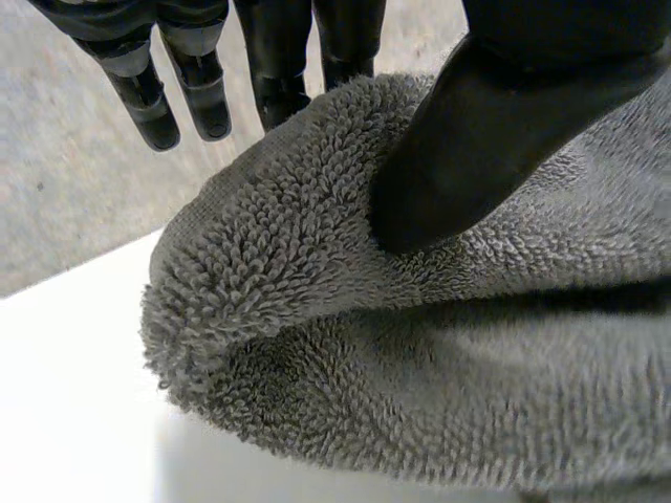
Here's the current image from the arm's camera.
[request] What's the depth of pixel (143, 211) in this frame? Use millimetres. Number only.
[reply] 531
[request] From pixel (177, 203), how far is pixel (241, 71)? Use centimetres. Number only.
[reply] 20.2
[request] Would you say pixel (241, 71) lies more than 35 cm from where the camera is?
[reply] yes
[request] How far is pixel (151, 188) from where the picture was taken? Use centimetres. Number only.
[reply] 53.1
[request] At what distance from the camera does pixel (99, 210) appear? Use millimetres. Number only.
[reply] 503
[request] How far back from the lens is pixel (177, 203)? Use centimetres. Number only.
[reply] 55.3
